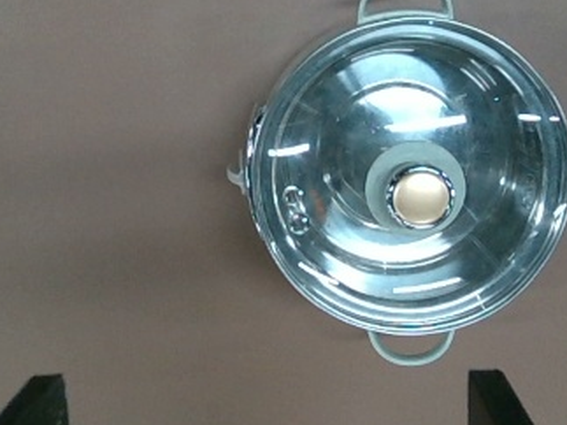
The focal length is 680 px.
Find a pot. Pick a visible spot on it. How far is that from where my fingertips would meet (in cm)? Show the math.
Where the fingertips would meet: pixel (268, 383), depth ≈ 16.4 cm
Pot: pixel (404, 176), depth ≈ 45.8 cm
Ahead = object depth - fingertip depth = 45.8 - 16.4 = 29.4 cm
Right of the fingertips ≈ 7.2 cm
Down from the fingertips ≈ -3.3 cm
Total distance = sqrt(ahead^2 + right^2 + down^2) = sqrt(29.4^2 + 7.2^2 + (-3.3)^2) = 30.4 cm
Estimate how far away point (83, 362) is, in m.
0.67
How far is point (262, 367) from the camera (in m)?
0.67
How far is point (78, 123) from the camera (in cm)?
63.5
